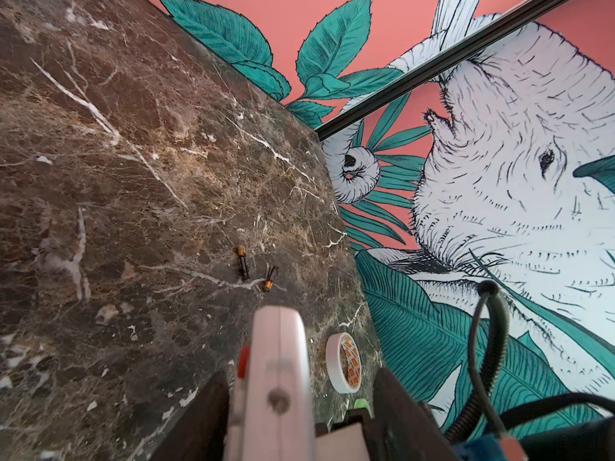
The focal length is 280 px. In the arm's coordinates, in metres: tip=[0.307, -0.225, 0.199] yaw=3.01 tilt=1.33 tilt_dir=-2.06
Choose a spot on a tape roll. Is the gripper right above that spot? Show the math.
Tape roll: pixel (346, 380)
Going straight down, the gripper lands at: (56, 426)
Offset right in the image ≈ 0.380 m
Offset up in the image ≈ 0.083 m
Image right, in the arm's axes = (cos(yaw), sin(yaw)) = (cos(3.01), sin(3.01)) = (-0.991, 0.131)
Image up, in the arm's axes = (-sin(yaw), cos(yaw)) = (-0.131, -0.991)
Move = offset right × image right + offset up × image up = 0.380 × (-0.991, 0.131) + 0.083 × (-0.131, -0.991) = (-0.387, -0.032) m
New position = tip + move = (0.307, -0.225) + (-0.387, -0.032) = (-0.080, -0.257) m
Length of the move = √((-0.387)² + (-0.032)²) = 0.388 m
Lined up (within 0.02 m)? 0.388 ≥ 0.02, so no
